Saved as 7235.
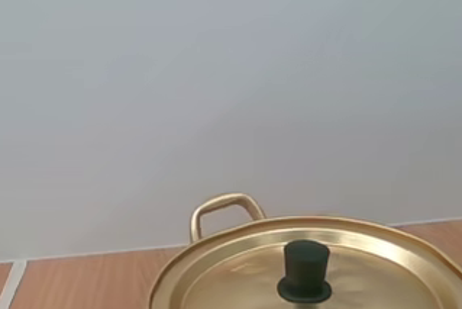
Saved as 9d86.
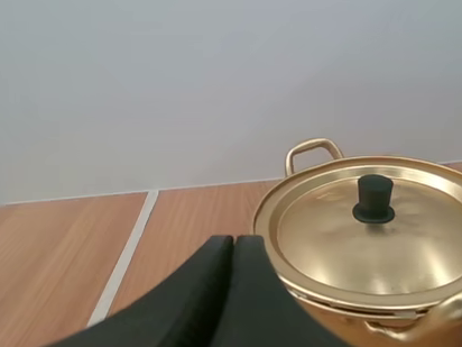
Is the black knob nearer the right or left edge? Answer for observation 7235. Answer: right
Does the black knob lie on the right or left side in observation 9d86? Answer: right
